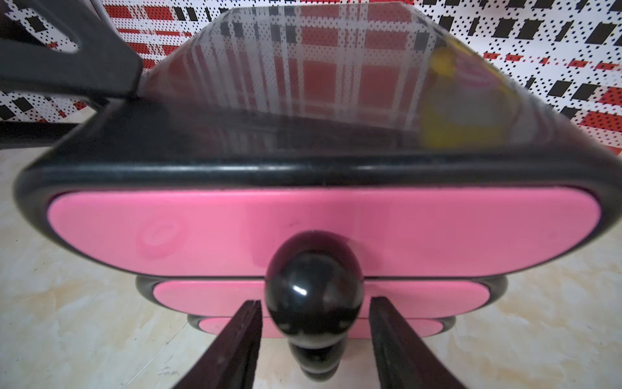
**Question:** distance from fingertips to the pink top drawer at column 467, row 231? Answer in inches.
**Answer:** ~2.6 inches

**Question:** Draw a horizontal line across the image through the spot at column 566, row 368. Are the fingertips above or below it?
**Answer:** above

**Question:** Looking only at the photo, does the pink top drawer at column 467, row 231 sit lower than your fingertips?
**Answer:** no

